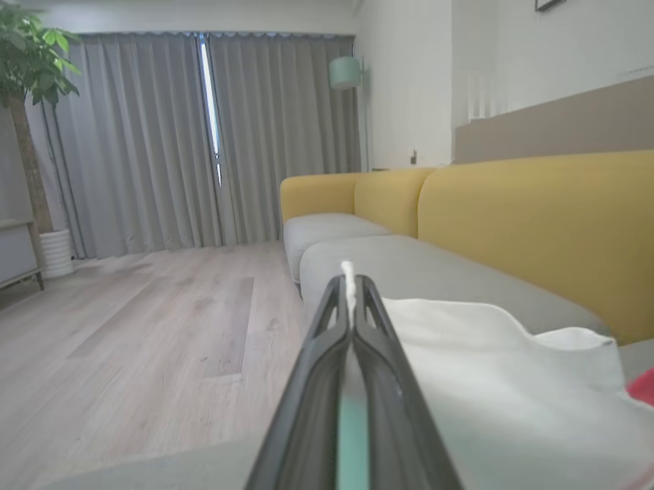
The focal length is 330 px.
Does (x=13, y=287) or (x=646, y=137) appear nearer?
(x=646, y=137)

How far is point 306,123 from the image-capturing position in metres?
3.540

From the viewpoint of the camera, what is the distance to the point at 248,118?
344.0cm

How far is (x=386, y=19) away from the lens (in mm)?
2593

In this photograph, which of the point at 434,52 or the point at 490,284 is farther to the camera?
the point at 434,52

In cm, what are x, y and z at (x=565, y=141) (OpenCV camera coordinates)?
(83.9, -36.9, 112.0)

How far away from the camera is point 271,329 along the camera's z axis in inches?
59.01

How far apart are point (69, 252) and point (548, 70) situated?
3.470m

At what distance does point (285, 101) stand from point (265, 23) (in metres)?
0.710

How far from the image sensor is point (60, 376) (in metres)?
1.235

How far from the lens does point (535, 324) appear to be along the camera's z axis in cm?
60.9

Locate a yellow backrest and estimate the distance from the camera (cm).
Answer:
(580,232), 74.2 cm

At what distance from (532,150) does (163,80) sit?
3301mm

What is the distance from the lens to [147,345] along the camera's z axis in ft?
4.703

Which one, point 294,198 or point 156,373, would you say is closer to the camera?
point 156,373

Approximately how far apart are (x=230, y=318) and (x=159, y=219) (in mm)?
2271

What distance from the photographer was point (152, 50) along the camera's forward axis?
10.520 ft

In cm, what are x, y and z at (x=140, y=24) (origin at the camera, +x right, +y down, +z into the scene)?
(-168.2, -199.5, 310.8)
